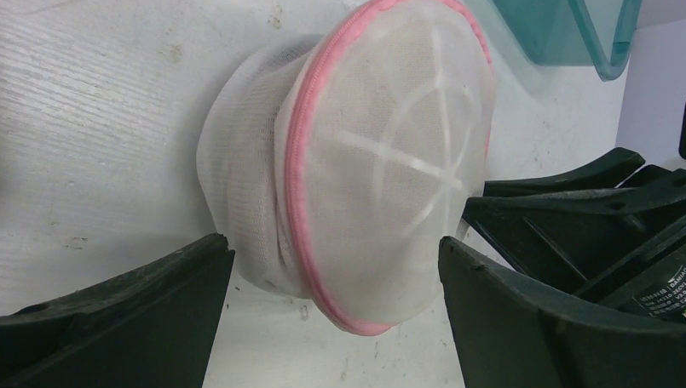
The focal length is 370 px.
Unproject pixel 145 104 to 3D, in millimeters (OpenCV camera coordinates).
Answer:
(-98, -44, 182)

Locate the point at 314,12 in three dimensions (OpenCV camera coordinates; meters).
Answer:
(-0.019, -0.119, 0.242)

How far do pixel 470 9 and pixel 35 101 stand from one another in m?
0.353

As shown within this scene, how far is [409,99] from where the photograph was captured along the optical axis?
0.491 ft

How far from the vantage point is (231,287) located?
22.0 centimetres

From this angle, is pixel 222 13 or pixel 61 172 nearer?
pixel 61 172

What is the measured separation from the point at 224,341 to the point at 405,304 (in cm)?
11.5

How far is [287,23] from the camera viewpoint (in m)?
0.230

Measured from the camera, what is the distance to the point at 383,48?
14.2 centimetres

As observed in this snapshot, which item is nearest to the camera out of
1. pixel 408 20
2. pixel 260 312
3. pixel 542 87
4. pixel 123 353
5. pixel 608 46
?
pixel 123 353

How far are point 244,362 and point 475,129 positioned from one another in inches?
7.64

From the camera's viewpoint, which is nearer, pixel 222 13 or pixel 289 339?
pixel 222 13

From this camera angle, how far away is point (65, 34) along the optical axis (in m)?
0.160

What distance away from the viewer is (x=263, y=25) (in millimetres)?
220

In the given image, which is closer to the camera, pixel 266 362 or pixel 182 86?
pixel 182 86

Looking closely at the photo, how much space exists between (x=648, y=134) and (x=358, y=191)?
0.844 meters

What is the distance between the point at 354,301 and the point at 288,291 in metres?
0.028

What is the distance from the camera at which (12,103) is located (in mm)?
151

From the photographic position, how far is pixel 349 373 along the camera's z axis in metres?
0.291

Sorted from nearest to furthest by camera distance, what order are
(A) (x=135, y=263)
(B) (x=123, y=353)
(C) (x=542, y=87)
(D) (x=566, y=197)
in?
1. (B) (x=123, y=353)
2. (A) (x=135, y=263)
3. (D) (x=566, y=197)
4. (C) (x=542, y=87)

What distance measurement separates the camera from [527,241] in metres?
0.214

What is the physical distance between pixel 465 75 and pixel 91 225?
0.188 metres

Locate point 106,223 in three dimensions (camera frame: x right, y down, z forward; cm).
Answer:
(-11.3, 1.4, 17.5)
